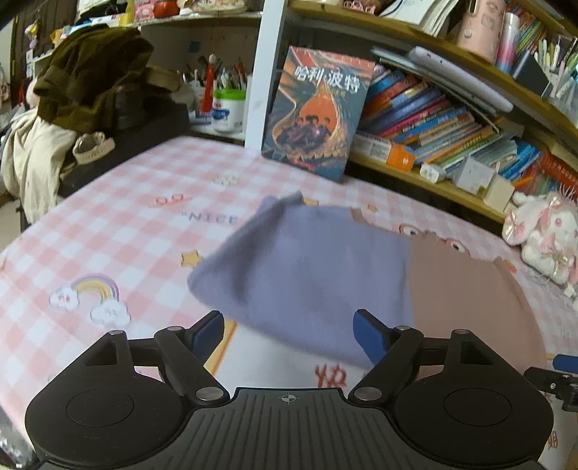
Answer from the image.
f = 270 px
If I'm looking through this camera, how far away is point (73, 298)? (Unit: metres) Approx. 0.201 metres.
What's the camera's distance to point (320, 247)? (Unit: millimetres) Approx. 301 millimetres.
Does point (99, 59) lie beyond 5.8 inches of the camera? Yes.
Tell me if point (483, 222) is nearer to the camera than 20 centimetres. No.
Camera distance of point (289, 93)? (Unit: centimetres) Approx. 43.8 centimetres.
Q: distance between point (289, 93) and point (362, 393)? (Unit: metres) Approx. 0.498 metres.
